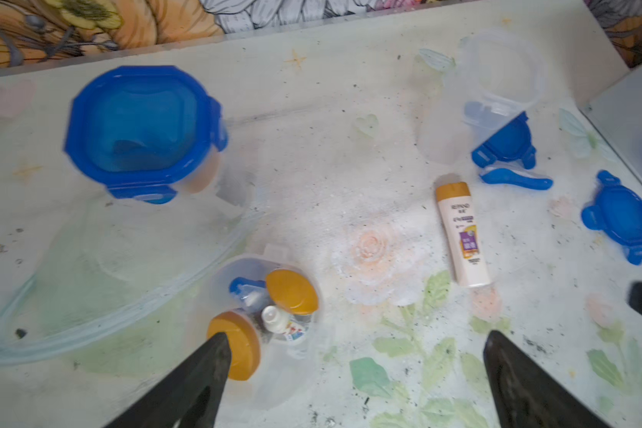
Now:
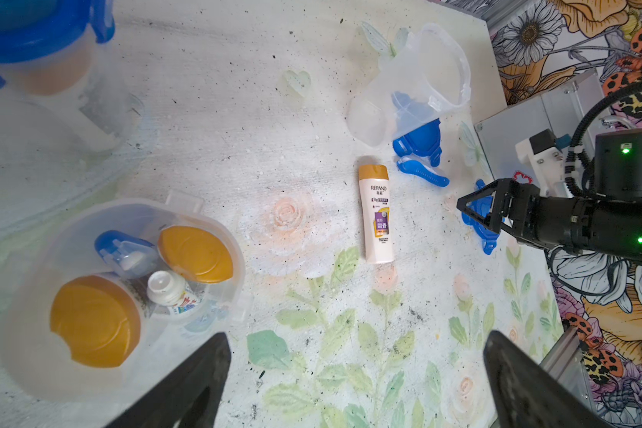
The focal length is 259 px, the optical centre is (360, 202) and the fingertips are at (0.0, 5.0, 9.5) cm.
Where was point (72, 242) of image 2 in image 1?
[215, 287]
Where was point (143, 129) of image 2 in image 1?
[258, 196]
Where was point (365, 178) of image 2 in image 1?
[443, 198]
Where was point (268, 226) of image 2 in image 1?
[355, 259]
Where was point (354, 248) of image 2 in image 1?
[443, 272]
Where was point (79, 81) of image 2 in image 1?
[214, 177]
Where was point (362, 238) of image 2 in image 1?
[451, 261]
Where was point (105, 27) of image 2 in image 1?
[220, 141]
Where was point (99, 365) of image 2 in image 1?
[236, 378]
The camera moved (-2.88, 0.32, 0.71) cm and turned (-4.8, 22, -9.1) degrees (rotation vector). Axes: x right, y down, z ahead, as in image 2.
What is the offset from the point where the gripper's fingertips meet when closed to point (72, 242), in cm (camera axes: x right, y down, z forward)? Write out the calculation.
Match in image 1: (215, 287)
Lens distortion: small
Corrected for the turn = (215, 287) rotated by (4.8, -22, 9.1) degrees = (28, 250)
Disparity in x = 28 − 72 = -44 px
Pixels from centre = 28 − 360 = -332 px
Depth = (focal length × move right − pixels from centre × move ahead) ÷ disparity = (259 × (-2.88) − (-332) × 0.71) ÷ (-44) = (-745.92 − (-235.72)) ÷ (-44) = -510.2 ÷ (-44) = 11.6 cm
Right of the camera = (x − centre x) × depth ÷ focal length = (72 − 360) × 11.6 ÷ 259 = -12.9 cm
Down from the camera = (y − centre y) × depth ÷ focal length = (242 − 202) × 11.6 ÷ 259 = 1.8 cm
From the fingertips = (right, down, depth) − fingertips = (-12.9, 1.8, 11.6) − (0.0, 5.0, 9.5) = (-12.9, -3.2, 2.1) cm
Between the fingers? no
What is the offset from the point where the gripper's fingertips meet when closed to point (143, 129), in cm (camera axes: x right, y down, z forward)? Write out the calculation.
Match in image 1: (258, 196)
Lens distortion: small
Corrected for the turn = (258, 196) rotated by (4.8, -22, 9.1) degrees = (118, 139)
Disparity in x = 118 − 143 = -25 px
Pixels from centre = 118 − 360 = -242 px
Depth = (focal length × move right − pixels from centre × move ahead) ÷ disparity = (259 × (-2.88) − (-242) × 0.71) ÷ (-25) = (-745.92 − (-171.82)) ÷ (-25) = -574.1 ÷ (-25) = 23.0 cm
Right of the camera ≈ -19.3 cm
Down from the camera ≈ -6.0 cm
From the fingertips = (right, down, depth) − fingertips = (-19.3, -6.0, 23.0) − (0.0, 5.0, 9.5) = (-19.3, -11.0, 13.5) cm
Between the fingers? no
